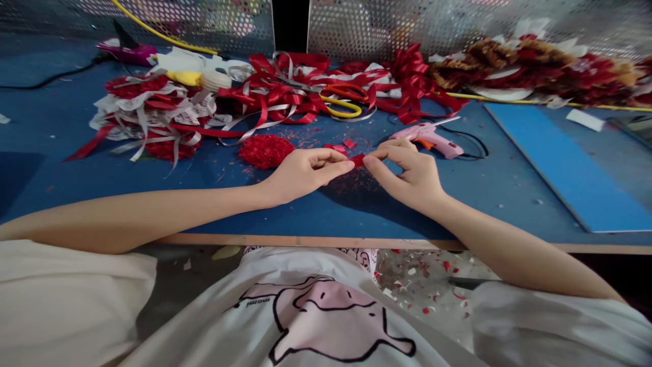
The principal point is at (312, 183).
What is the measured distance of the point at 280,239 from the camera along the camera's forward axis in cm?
22.0

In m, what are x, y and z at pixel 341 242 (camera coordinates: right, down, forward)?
(0.040, 0.109, 0.224)

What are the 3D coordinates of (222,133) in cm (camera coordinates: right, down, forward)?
(-15.7, -11.5, 28.0)

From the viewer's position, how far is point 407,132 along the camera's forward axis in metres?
0.299

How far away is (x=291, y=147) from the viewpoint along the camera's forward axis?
276 millimetres

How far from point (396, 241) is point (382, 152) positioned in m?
0.169

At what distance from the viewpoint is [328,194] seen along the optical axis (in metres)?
0.251

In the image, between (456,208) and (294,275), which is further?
(294,275)

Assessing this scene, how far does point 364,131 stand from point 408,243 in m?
0.273

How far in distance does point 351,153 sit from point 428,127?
0.567 ft

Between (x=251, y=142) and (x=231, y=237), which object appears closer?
(x=231, y=237)

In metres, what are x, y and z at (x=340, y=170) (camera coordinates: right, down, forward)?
(0.031, -0.019, 0.182)

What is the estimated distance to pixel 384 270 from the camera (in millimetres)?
987

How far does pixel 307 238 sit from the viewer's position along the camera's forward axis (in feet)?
0.732

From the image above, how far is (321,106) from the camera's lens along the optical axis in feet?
1.052

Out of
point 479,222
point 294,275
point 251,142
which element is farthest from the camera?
point 294,275

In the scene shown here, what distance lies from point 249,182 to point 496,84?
0.642 metres

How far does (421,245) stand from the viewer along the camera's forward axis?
0.233 metres

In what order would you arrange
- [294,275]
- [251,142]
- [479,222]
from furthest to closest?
[294,275], [251,142], [479,222]

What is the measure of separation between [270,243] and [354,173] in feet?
0.631

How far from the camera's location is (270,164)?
258 mm

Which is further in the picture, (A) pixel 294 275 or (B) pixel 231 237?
(A) pixel 294 275

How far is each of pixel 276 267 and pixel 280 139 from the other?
34.1 cm
